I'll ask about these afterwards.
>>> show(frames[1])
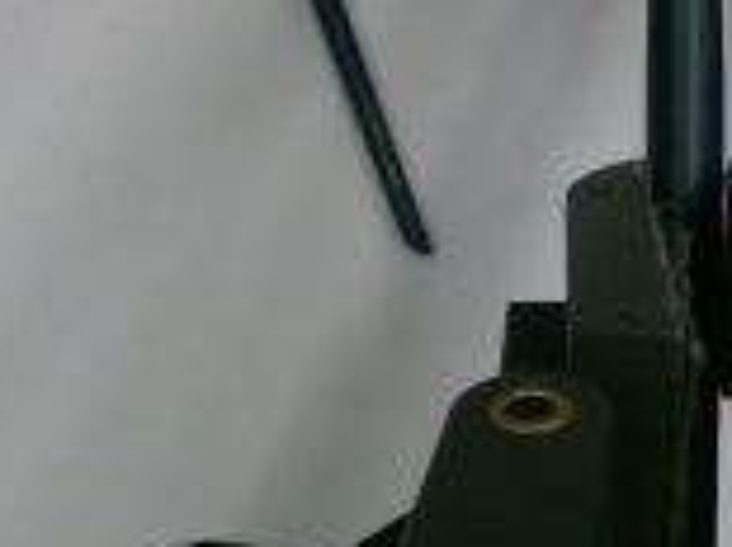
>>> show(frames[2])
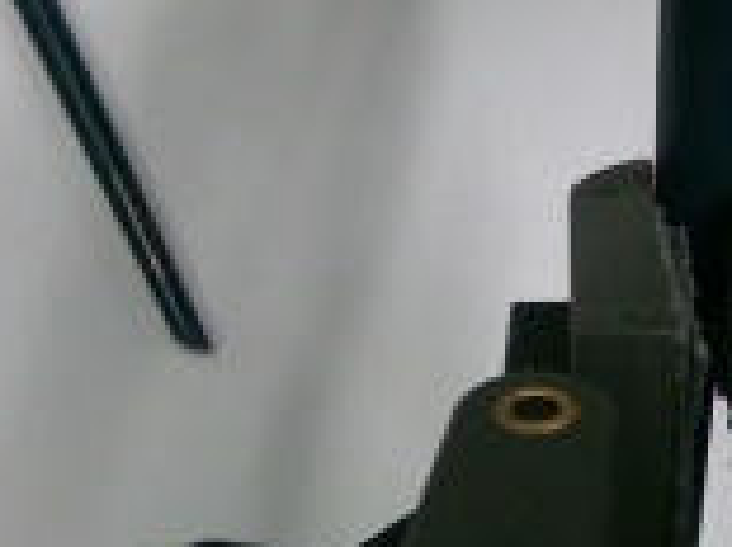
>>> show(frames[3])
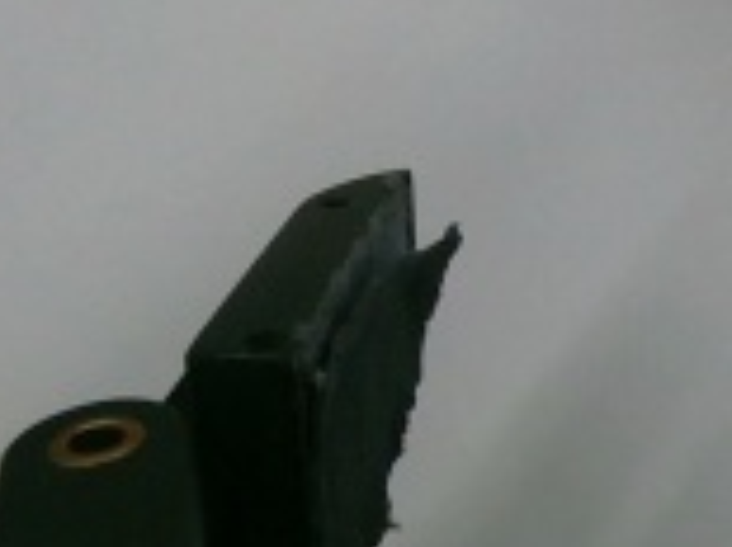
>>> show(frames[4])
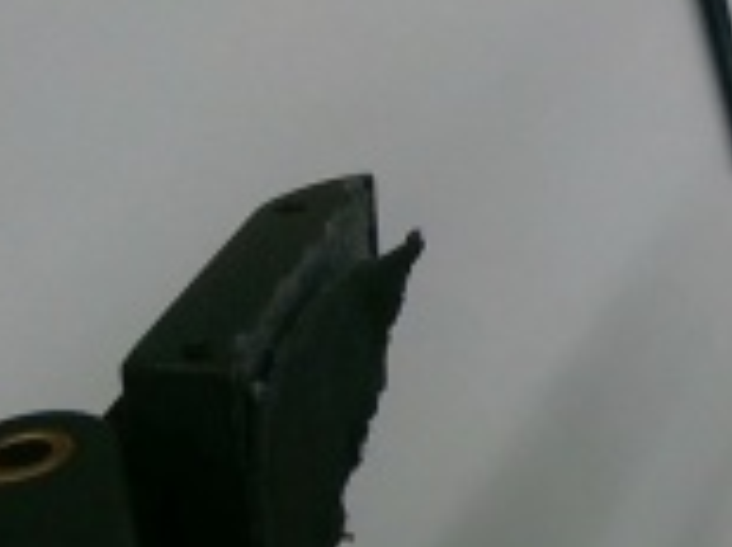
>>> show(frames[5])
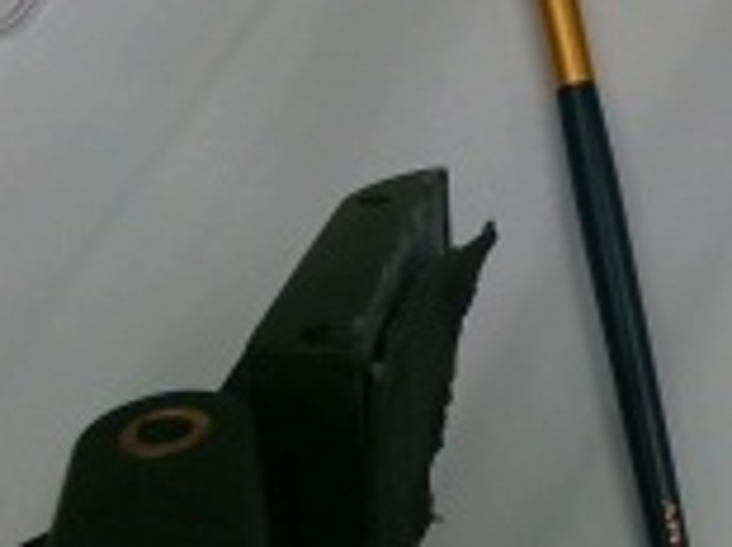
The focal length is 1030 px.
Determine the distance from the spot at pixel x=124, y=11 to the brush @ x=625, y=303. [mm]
105 millimeters

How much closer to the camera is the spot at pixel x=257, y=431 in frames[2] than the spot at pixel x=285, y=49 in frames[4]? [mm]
50 millimeters

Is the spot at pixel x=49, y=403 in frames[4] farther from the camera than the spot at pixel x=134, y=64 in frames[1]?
nope

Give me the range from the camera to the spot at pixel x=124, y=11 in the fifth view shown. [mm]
197 millimeters

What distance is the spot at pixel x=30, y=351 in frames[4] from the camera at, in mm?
220 millimeters

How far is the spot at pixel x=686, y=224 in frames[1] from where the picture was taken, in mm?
92 millimeters

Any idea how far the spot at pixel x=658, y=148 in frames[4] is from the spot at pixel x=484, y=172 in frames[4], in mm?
40 millimeters

